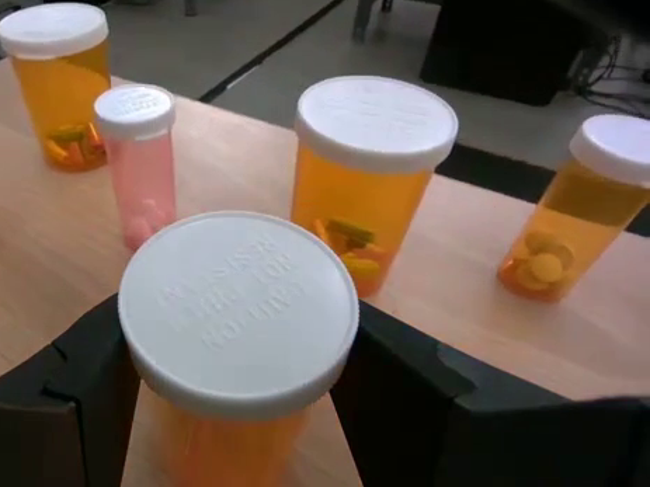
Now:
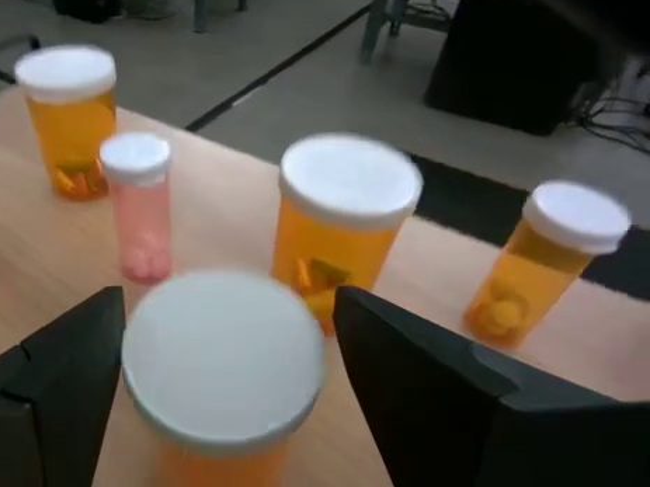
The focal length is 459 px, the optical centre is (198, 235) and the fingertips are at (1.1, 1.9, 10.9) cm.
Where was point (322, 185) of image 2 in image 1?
[344, 126]
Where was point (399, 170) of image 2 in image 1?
[430, 107]
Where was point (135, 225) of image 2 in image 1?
[136, 187]
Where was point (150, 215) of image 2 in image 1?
[152, 175]
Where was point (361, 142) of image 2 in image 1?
[384, 80]
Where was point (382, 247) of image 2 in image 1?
[414, 195]
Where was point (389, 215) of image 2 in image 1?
[423, 154]
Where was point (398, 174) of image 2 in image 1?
[429, 111]
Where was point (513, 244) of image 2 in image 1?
[550, 195]
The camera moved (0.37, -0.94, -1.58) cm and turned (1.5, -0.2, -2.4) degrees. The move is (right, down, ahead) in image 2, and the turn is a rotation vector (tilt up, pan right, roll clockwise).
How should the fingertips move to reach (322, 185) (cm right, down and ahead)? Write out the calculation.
In image 1: (344, 126)
Lens distortion: small
Without the rotation = (344, 126) rotated by (-1.5, 0.2, 2.4) degrees = (349, 145)
Disparity in y = 145 − 185 = -40 px
Pixels from centre = 145 − 235 = -90 px
Depth = (focal length × move down − pixels from centre × move ahead) ÷ disparity = (459 × (-0.94) − (-90) × (-1.58)) ÷ (-40) = (-431.46 − 142.2) ÷ (-40) = -573.66 ÷ (-40) = 14.3 cm
Right of the camera = (x − centre x) × depth ÷ focal length = (322 − 198) × 14.3 ÷ 459 = 3.9 cm
Down from the camera = (y − centre y) × depth ÷ focal length = (185 − 235) × 14.3 ÷ 459 = -1.6 cm
Offset = (right, down, depth) − fingertips = (3.9, -1.6, 14.3) − (1.1, 1.9, 10.9) = (2.8, -3.5, 3.4) cm
Between the fingers? no
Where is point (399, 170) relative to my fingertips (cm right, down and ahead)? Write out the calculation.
In image 1: (430, 107)
Lens distortion: small
Without the rotation = (430, 107) rotated by (-1.5, 0.2, 2.4) degrees = (435, 129)
Disparity in y = 129 − 170 = -41 px
Pixels from centre = 129 − 235 = -106 px
Depth = (focal length × move down − pixels from centre × move ahead) ÷ disparity = (459 × (-0.94) − (-106) × (-1.58)) ÷ (-41) = (-431.46 − 167.48) ÷ (-41) = -598.94 ÷ (-41) = 14.6 cm
Right of the camera = (x − centre x) × depth ÷ focal length = (399 − 198) × 14.6 ÷ 459 = 6.4 cm
Down from the camera = (y − centre y) × depth ÷ focal length = (170 − 235) × 14.6 ÷ 459 = -2.1 cm
Offset = (right, down, depth) − fingertips = (6.4, -2.1, 14.6) − (1.1, 1.9, 10.9) = (5.3, -4.0, 3.7) cm
Between the fingers? no
